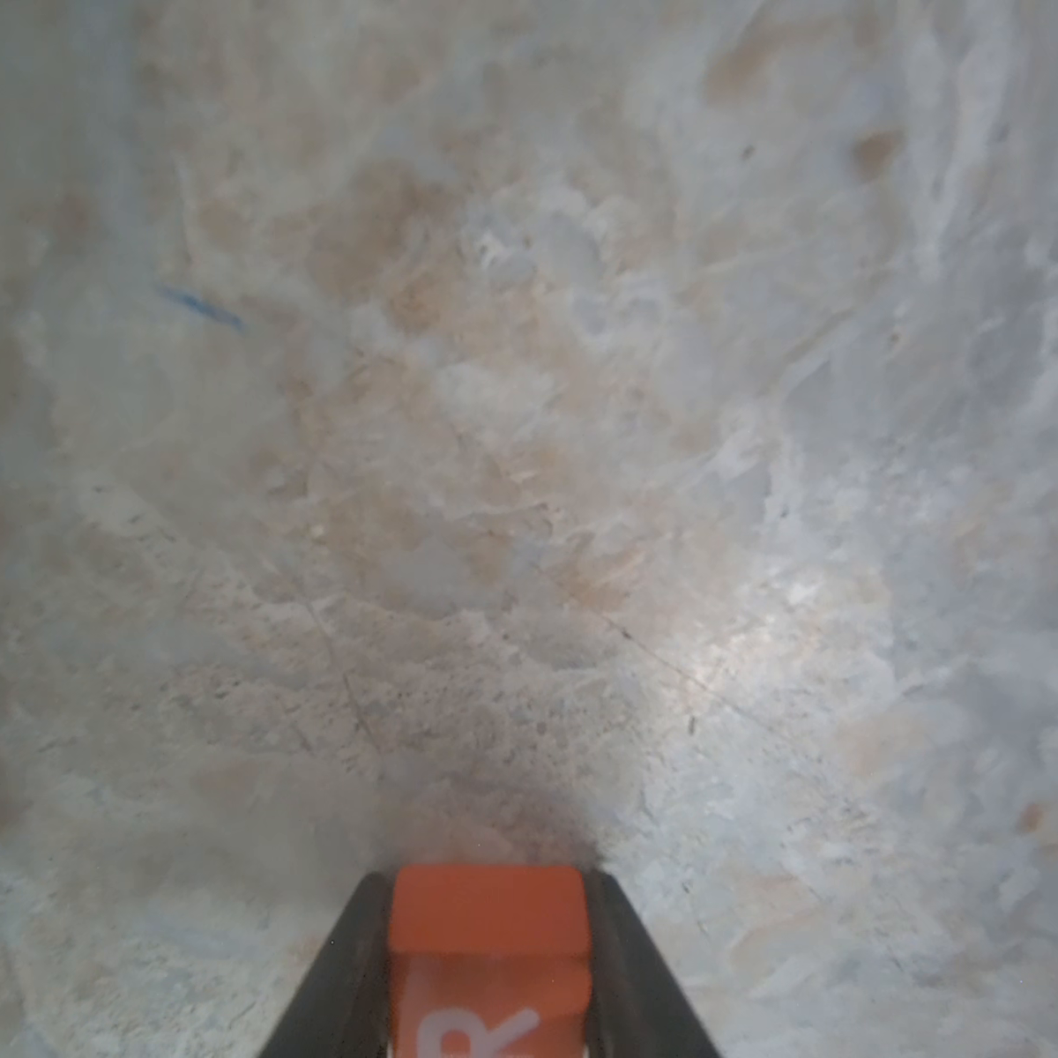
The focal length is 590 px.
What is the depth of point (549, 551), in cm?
7.7
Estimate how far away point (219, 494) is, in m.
0.07
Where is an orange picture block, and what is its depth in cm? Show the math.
Position in the image: (487, 927)
Edges: (391, 961), (588, 961)
Size in the image = 588 − 391 = 197 px
Physical size ≈ 2.6 cm
Depth = focal length × physical size / size in the image = 590 × 2.6 / 197 = 7.8 cm
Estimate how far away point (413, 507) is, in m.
0.07
